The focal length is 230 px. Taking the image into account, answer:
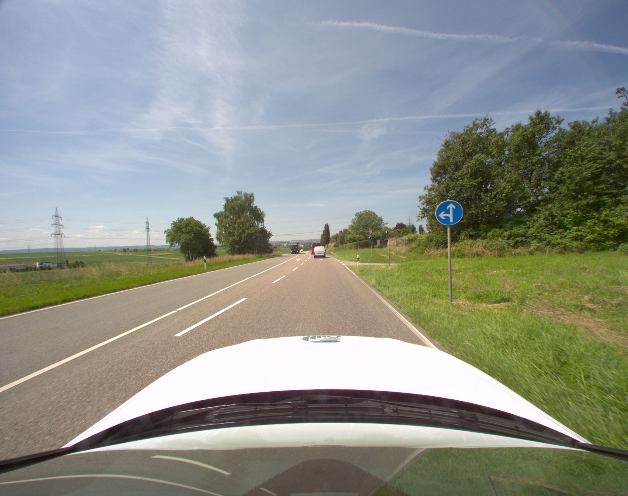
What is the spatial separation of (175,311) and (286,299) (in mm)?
2906

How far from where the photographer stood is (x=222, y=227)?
162ft

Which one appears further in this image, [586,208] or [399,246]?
[399,246]

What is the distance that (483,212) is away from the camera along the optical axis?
2106 centimetres

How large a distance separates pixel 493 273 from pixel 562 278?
214 centimetres

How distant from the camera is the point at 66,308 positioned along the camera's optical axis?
6790 millimetres

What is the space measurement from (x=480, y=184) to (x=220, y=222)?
44.9 m

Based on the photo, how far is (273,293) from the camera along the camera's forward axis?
8047mm

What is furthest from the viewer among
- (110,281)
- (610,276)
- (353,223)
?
(353,223)

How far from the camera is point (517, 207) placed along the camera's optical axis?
70.8ft

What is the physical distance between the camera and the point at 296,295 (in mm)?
7811

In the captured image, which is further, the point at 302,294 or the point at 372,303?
the point at 302,294

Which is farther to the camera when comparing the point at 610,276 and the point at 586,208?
the point at 586,208

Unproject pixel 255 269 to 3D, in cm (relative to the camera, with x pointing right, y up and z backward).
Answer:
(-497, -181, -1861)

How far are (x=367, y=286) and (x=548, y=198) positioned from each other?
18.1 metres

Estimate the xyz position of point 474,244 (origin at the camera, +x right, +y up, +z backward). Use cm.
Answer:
(1354, 17, -2040)

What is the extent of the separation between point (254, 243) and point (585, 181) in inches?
1600

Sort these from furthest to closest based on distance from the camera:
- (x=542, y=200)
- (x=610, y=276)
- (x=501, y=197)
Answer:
(x=542, y=200)
(x=501, y=197)
(x=610, y=276)

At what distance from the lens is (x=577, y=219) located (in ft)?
52.3

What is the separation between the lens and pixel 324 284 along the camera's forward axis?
997 cm

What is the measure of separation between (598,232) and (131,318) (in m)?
24.5

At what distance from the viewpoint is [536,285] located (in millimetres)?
6414

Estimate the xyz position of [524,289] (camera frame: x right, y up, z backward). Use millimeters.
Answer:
(5515, -1134, -6273)
